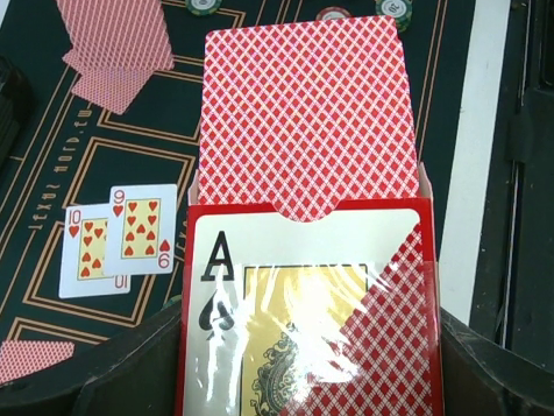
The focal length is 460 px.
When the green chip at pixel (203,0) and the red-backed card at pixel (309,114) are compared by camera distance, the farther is the green chip.
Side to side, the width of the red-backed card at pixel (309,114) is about 63 millimeters.
